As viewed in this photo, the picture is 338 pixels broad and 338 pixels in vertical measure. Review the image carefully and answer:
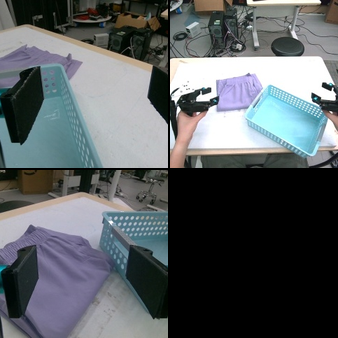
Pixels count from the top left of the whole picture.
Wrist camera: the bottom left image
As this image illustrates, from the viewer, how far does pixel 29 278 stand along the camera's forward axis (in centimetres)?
8.5

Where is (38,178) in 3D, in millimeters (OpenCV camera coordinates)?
(-737, -1218, 2366)

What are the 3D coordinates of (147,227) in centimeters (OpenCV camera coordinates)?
(16.2, -6.8, 41.0)

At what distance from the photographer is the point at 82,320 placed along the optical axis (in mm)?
220

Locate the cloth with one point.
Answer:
(68,275)

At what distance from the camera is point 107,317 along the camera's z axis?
232mm

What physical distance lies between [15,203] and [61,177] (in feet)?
6.579

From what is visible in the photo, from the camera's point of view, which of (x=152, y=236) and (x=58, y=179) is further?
(x=58, y=179)

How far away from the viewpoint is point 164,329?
0.237 metres

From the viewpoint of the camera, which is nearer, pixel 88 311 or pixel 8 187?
pixel 88 311

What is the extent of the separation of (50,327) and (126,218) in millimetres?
289

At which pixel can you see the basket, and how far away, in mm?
(152,224), 408 mm

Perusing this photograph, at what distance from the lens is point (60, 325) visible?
19.9 centimetres

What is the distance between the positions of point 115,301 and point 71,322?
0.086 metres

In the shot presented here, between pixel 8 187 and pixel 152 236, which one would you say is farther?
pixel 8 187

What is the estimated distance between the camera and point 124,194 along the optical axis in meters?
3.160

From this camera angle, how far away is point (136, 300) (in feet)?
0.884

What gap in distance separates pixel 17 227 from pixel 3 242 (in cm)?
7.5

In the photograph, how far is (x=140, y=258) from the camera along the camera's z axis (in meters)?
0.093
